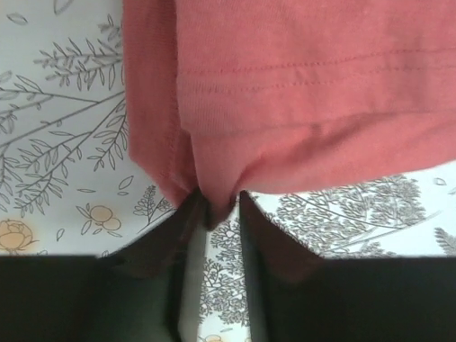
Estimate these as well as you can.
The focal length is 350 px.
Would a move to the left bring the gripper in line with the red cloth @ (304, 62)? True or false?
False
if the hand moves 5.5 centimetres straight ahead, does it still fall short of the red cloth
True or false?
False
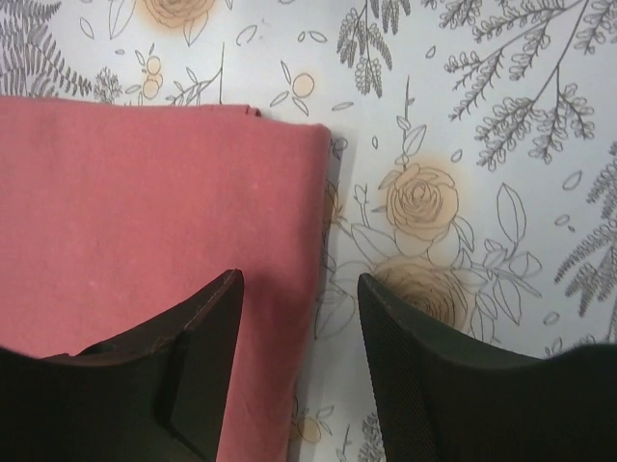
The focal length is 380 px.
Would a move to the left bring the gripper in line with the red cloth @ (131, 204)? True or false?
True
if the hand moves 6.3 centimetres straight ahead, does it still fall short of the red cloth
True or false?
False
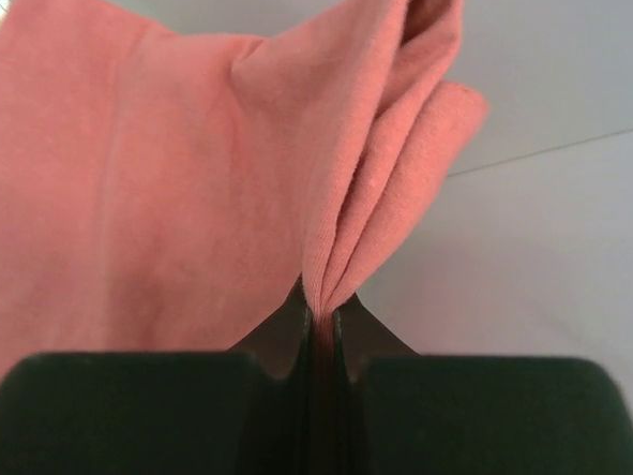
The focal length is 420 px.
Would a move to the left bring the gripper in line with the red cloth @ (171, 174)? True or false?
True
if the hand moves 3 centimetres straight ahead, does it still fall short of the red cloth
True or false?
True
